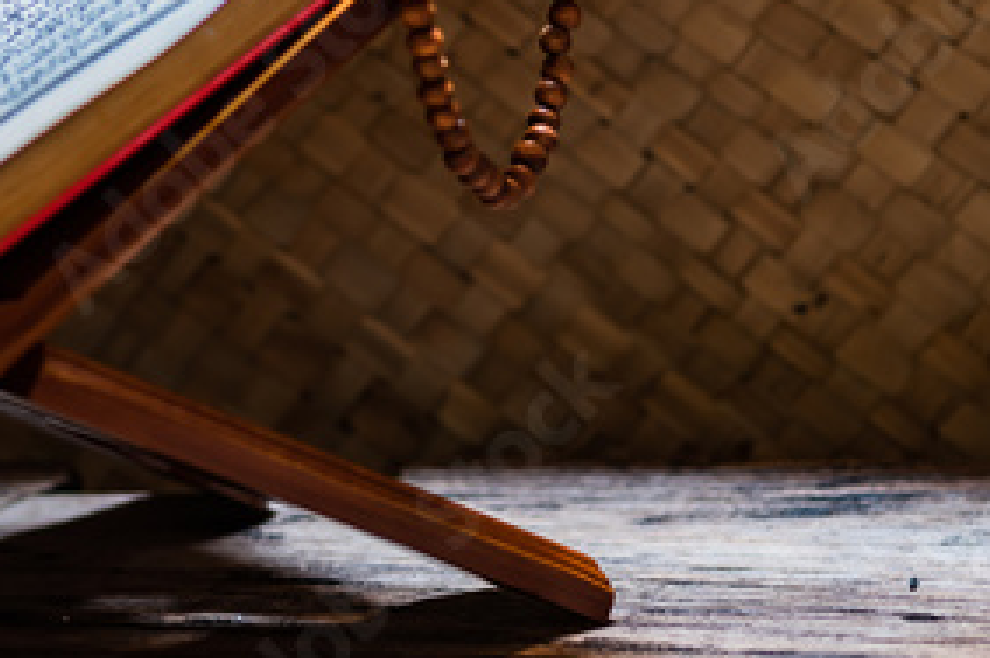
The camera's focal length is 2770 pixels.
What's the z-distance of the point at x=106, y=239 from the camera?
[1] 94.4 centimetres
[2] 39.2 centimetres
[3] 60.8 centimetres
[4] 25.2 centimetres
3
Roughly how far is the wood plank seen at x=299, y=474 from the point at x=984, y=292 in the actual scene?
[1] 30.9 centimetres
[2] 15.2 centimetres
1
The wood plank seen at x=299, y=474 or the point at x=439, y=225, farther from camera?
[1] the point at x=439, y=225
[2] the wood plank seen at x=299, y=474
1
